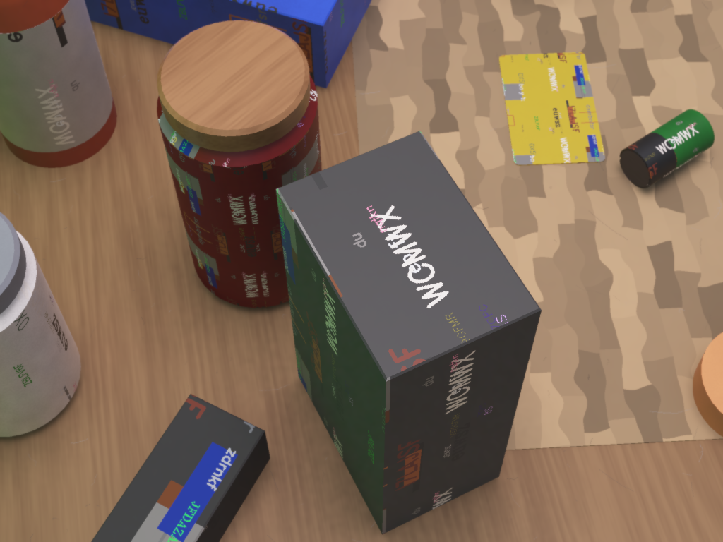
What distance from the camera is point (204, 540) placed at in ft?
1.747

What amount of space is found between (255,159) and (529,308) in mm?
152

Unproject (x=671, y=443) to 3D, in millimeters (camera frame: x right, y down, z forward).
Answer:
(157, 88, 582)

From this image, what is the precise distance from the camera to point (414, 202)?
17.89 inches

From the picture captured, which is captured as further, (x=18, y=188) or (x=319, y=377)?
(x=18, y=188)

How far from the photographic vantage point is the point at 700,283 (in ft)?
2.070

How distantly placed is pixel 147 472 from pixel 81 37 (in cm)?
23.9

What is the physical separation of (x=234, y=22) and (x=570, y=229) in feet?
0.763

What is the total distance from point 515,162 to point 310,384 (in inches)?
7.65

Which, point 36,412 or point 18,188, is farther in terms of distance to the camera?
point 18,188

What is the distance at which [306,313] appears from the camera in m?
0.506

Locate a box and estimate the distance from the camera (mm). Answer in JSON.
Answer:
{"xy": [404, 326], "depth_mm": 425}

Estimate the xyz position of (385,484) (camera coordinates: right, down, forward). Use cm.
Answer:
(1.0, 9.3, 50.1)

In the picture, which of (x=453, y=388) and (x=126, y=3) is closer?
(x=453, y=388)

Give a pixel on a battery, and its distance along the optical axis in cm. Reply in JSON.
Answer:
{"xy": [666, 148], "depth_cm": 64.9}

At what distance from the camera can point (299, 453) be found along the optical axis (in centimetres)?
58.1

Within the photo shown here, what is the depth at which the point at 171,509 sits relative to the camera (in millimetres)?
529

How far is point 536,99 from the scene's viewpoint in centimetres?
70.0

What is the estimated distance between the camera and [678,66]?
714 mm
